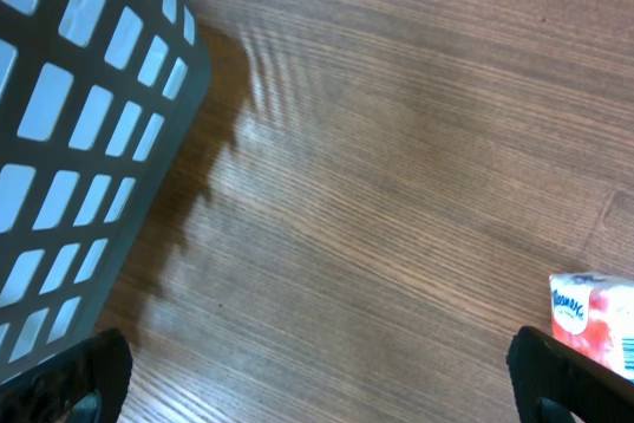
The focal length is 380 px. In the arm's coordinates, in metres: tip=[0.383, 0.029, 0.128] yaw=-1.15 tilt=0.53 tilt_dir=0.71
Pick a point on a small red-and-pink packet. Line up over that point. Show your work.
Small red-and-pink packet: pixel (613, 312)
Spot straight below the gripper: (359, 281)
Gap right in the picture ≈ 0.113 m
Gap up in the picture ≈ -0.005 m
Picture right, in the arm's axes = (cos(yaw), sin(yaw)) = (cos(-1.15), sin(-1.15)) = (0.408, -0.913)
Picture up, in the arm's axes = (-sin(yaw), cos(yaw)) = (0.913, 0.408)
Move = gap right × picture right + gap up × picture up = 0.113 × (0.408, -0.913) + (-0.005) × (0.913, 0.408) = (0.042, -0.105) m
Goal = tip + move = (0.383, 0.029) + (0.042, -0.105) = (0.425, -0.076) m
Distance to move = √(0.042² + (-0.105)²) = 0.113 m
Lined up before moving (within 0.02 m)? 0.113 ≥ 0.02, so no
